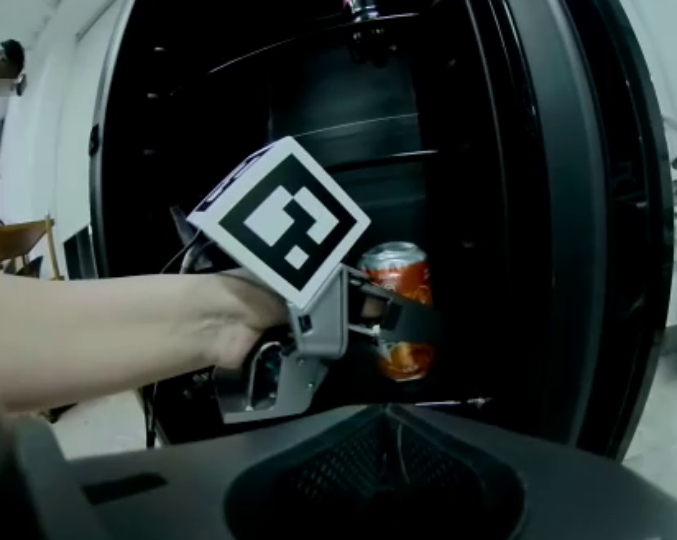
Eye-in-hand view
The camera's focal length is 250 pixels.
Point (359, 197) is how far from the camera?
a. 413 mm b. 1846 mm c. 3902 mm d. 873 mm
a
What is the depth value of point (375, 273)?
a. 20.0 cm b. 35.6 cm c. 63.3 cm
a
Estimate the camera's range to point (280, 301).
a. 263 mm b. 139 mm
b
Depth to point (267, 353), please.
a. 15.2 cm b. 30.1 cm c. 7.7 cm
a
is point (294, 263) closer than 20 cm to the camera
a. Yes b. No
a
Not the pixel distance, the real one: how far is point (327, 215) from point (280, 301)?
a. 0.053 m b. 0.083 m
a
